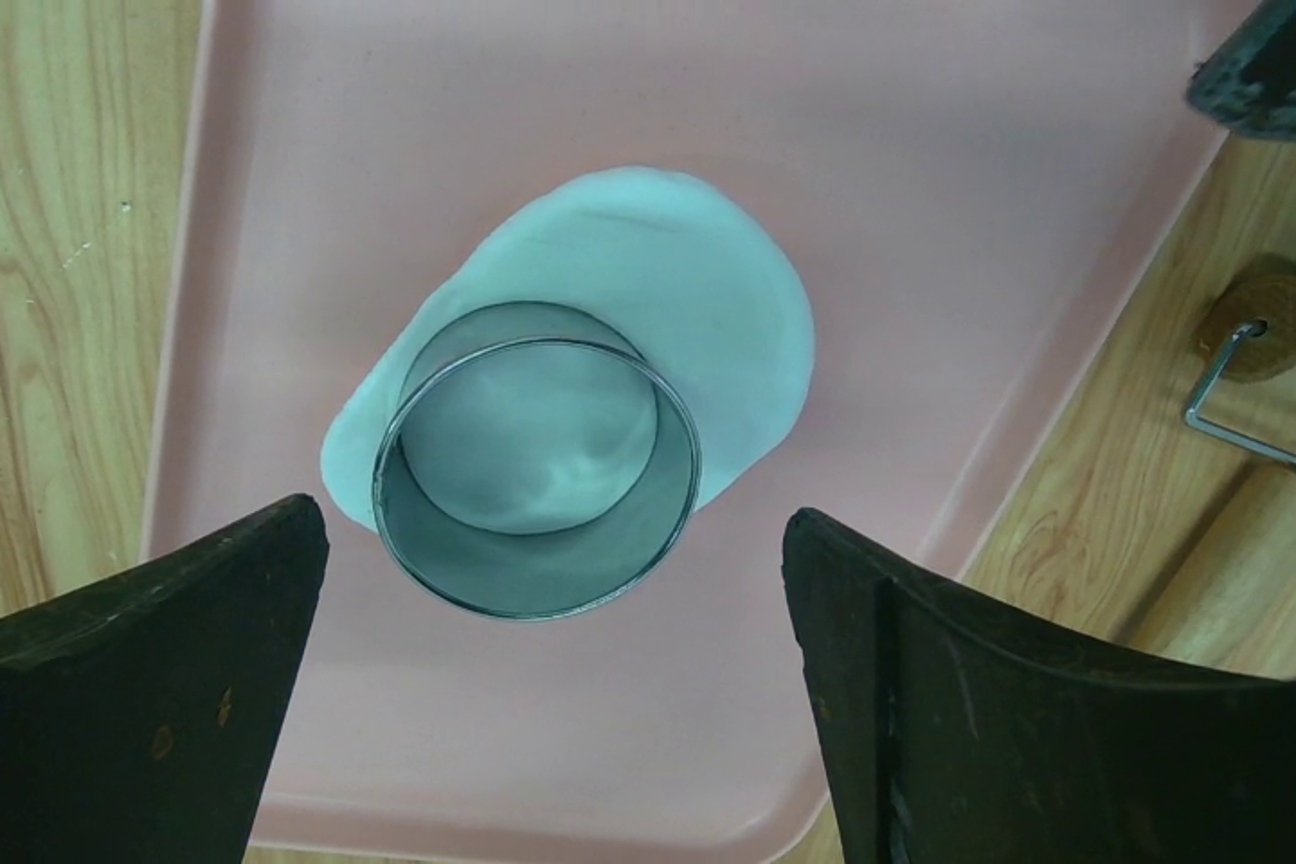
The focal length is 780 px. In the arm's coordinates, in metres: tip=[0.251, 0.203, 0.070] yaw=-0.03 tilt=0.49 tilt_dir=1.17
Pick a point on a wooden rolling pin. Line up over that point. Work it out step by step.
Wooden rolling pin: at (1248, 612)
Where the gripper would land: (524, 429)
Offset right in the image ≈ 0.218 m
Offset up in the image ≈ -0.075 m
Image right, in the arm's axes = (cos(yaw), sin(yaw)) = (cos(-0.03), sin(-0.03)) = (1.000, -0.030)
Image up, in the arm's axes = (-sin(yaw), cos(yaw)) = (0.030, 1.000)
Move = offset right · image right + offset up · image up = 0.218 · (1.000, -0.030) + (-0.075) · (0.030, 1.000) = (0.216, -0.082) m
Goal = tip + move = (0.251, 0.203) + (0.216, -0.082) = (0.467, 0.121) m
Distance to move = √(0.216² + (-0.082)²) = 0.231 m
Lined up before the move (within 0.02 m)? 0.231 ≥ 0.02, so no
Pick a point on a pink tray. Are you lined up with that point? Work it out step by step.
Pink tray: at (956, 144)
Where the gripper would land: (524, 429)
Offset right in the image ≈ 0.107 m
Offset up in the image ≈ 0.062 m
Image right, in the arm's axes = (cos(yaw), sin(yaw)) = (cos(-0.03), sin(-0.03)) = (1.000, -0.030)
Image up, in the arm's axes = (-sin(yaw), cos(yaw)) = (0.030, 1.000)
Move = offset right · image right + offset up · image up = 0.107 · (1.000, -0.030) + 0.062 · (0.030, 1.000) = (0.109, 0.059) m
Goal = tip + move = (0.251, 0.203) + (0.109, 0.059) = (0.360, 0.262) m
Distance to move = √(0.109² + 0.059²) = 0.124 m
Lined up (within 0.02 m)? 0.124 ≥ 0.02, so no
